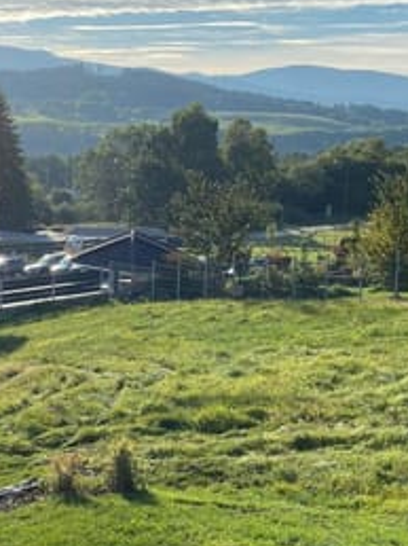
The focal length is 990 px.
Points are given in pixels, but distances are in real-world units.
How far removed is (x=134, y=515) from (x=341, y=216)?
205 ft

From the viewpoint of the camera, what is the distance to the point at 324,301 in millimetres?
23559

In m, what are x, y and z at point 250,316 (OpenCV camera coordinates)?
(1.01, 0.95, 21.89)

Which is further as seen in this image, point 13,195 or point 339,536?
point 13,195

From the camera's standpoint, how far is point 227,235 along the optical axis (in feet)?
95.0

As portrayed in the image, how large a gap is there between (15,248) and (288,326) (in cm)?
3530

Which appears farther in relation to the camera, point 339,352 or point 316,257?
point 316,257

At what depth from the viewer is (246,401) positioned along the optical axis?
44.4 ft

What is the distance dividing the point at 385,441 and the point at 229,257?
1792 centimetres

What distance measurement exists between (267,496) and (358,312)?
12.0 metres

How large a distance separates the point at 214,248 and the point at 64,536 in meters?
21.3

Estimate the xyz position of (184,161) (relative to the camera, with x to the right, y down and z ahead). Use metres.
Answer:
(-1.52, -8.68, 77.58)

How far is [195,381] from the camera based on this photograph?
589 inches

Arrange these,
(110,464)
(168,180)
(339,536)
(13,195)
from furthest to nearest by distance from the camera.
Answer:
(168,180)
(13,195)
(110,464)
(339,536)

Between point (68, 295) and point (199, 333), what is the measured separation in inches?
277

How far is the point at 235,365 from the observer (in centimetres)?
1636

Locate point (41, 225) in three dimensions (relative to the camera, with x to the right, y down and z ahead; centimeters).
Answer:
(-1162, -339, 7013)

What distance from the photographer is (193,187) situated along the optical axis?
31.2 metres

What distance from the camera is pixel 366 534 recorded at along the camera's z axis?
8.07 metres

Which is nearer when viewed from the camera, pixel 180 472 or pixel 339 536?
pixel 339 536

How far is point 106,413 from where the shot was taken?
43.6 feet

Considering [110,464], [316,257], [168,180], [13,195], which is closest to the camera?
[110,464]

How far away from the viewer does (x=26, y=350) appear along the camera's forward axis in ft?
63.2
